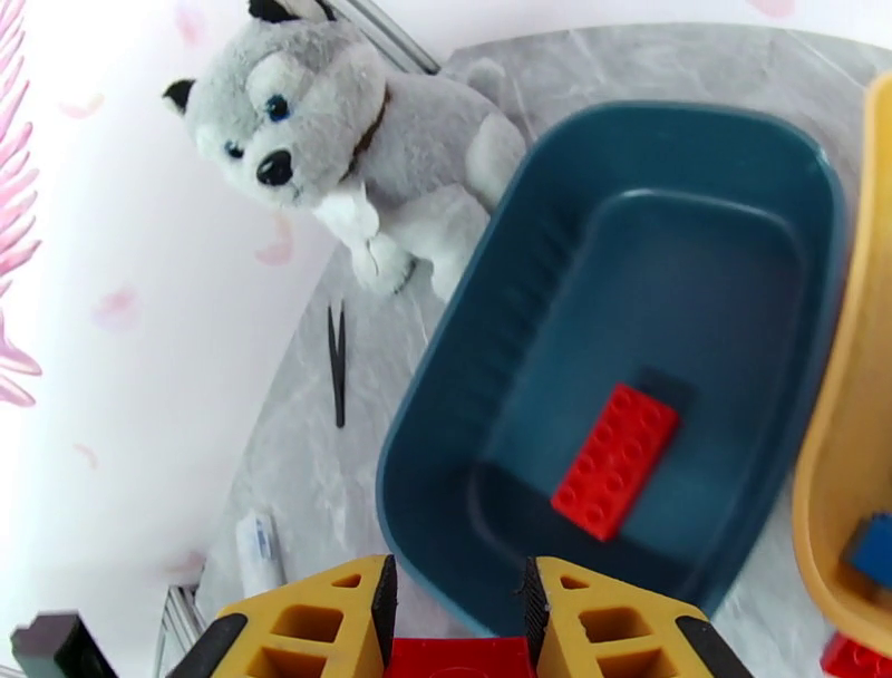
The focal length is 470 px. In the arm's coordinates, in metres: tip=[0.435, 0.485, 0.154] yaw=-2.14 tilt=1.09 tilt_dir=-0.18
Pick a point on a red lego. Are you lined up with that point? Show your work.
Red lego: at (599, 491)
Going straight down, the gripper lands at: (637, 560)
Gap right in the picture ≈ -0.010 m
Gap up in the picture ≈ 0.033 m
Picture right, in the arm's axes = (cos(yaw), sin(yaw)) = (cos(-2.14), sin(-2.14)) = (-0.539, -0.842)
Picture up, in the arm's axes = (-sin(yaw), cos(yaw)) = (0.842, -0.539)
Move = gap right × picture right + gap up × picture up = -0.010 × (-0.539, -0.842) + 0.033 × (0.842, -0.539) = (0.033, -0.009) m
New position = tip + move = (0.435, 0.485) + (0.033, -0.009) = (0.468, 0.476) m
Length of the move = √(0.033² + (-0.009)²) = 0.034 m
Lined up (within 0.02 m)? 0.034 ≥ 0.02, so no
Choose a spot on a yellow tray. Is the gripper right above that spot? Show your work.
Yellow tray: at (843, 472)
Going straight down, the gripper lands at: (637, 560)
Gap right in the picture ≈ 0.103 m
Gap up in the picture ≈ 0.017 m
Picture right, in the arm's axes = (cos(yaw), sin(yaw)) = (cos(-2.14), sin(-2.14)) = (-0.539, -0.842)
Picture up, in the arm's axes = (-sin(yaw), cos(yaw)) = (0.842, -0.539)
Move = gap right × picture right + gap up × picture up = 0.103 × (-0.539, -0.842) + 0.017 × (0.842, -0.539) = (-0.041, -0.096) m
New position = tip + move = (0.435, 0.485) + (-0.041, -0.096) = (0.394, 0.389) m
Length of the move = √((-0.041)² + (-0.096)²) = 0.104 m
Lined up (within 0.02 m)? 0.104 ≥ 0.02, so no
